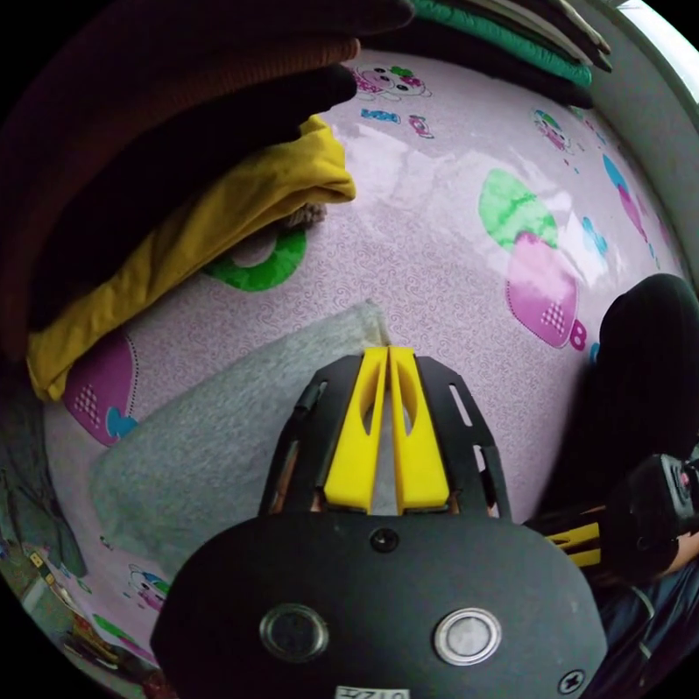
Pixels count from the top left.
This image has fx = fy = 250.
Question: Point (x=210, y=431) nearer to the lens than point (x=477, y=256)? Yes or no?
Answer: Yes.

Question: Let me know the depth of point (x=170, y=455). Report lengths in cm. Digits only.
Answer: 22.0

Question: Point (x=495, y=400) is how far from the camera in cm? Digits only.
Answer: 28.6

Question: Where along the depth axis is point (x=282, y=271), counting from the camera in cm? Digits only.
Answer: 25.7

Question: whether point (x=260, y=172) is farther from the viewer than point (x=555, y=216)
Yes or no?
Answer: No.

